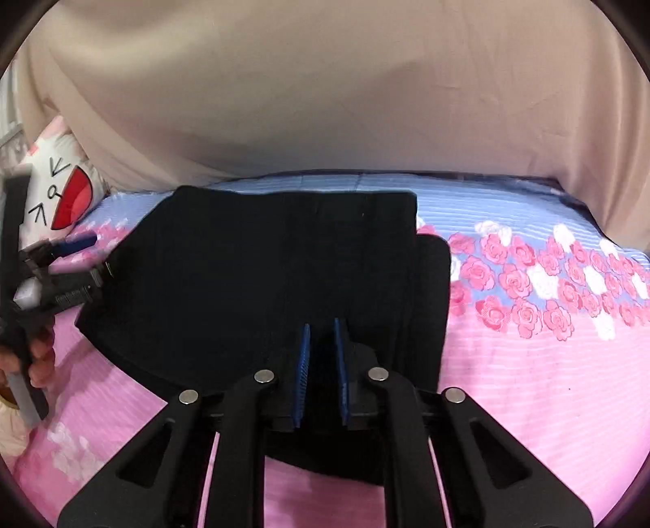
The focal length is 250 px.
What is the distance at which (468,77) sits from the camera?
12.2 cm

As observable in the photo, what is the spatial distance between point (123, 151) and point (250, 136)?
311mm

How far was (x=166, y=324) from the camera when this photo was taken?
160mm

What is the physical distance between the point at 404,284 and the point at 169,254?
19.7 cm

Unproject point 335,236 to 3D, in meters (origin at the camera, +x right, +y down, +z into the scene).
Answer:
(0.009, -0.020, 0.172)

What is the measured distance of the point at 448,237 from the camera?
19.0 centimetres

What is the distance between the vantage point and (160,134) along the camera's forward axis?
241mm

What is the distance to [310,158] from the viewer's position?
0.253 meters

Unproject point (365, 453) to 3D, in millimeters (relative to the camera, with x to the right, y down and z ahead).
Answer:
(21, 91, 94)

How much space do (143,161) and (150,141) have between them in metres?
0.092

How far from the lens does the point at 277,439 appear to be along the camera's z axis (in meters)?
0.103

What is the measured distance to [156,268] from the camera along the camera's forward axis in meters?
0.193

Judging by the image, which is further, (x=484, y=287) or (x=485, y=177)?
(x=485, y=177)

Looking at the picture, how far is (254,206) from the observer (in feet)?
0.669

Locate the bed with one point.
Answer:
[528, 385]

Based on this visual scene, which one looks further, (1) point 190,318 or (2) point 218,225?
(2) point 218,225

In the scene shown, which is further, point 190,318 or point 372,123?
point 372,123

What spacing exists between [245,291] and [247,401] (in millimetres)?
108
